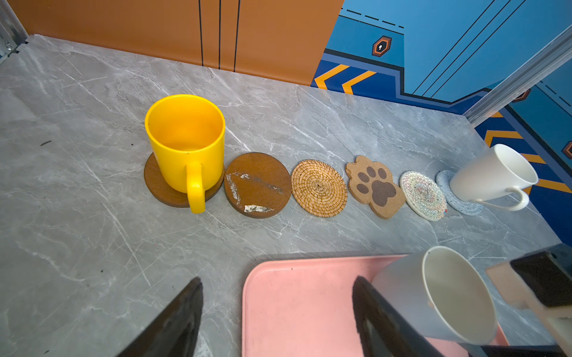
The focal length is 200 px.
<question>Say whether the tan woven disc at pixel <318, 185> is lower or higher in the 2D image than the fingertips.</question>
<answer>higher</answer>
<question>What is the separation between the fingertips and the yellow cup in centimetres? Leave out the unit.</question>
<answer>23.4</answer>
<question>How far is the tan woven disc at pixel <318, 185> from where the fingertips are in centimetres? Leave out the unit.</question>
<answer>27.3</answer>
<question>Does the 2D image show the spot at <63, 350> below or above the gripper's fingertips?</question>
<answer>below</answer>
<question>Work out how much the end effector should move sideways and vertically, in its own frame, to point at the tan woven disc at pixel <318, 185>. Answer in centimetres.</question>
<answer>right by 7.5, down by 8.7</answer>
